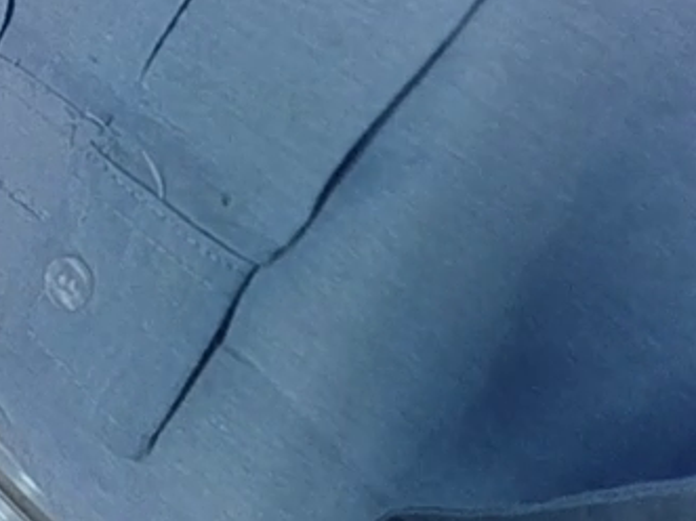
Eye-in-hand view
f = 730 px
range to point column 76, row 152 ... 153mm
point column 465, row 370 range from camera ... 128mm
depth reading for point column 47, row 192 ... 156mm
true distance point column 322, row 175 to point column 76, row 152 ... 60mm
